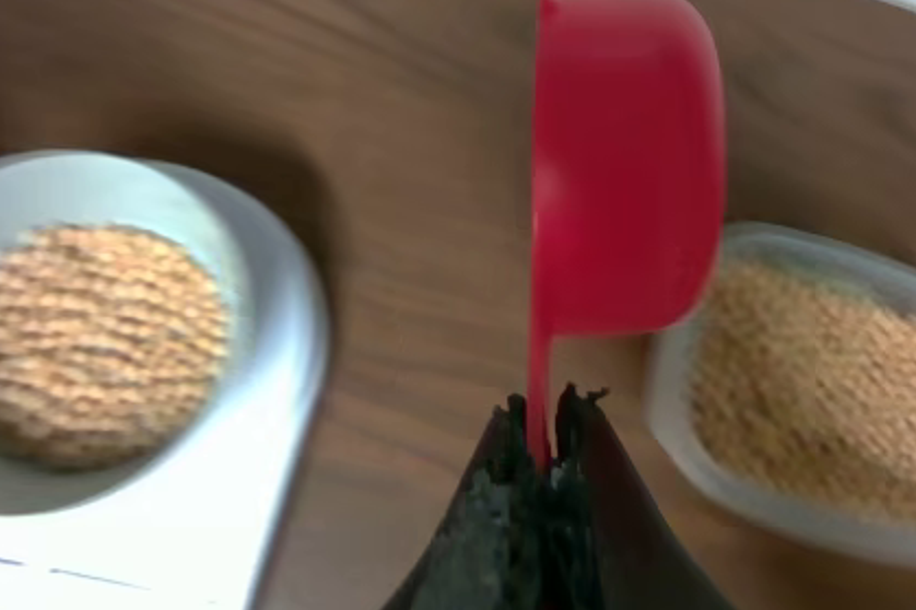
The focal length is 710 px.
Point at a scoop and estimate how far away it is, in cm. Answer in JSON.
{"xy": [630, 101], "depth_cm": 10.3}
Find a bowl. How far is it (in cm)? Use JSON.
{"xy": [912, 294], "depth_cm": 32.2}
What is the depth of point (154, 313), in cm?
27.2
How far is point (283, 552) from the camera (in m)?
0.296
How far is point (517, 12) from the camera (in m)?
0.403
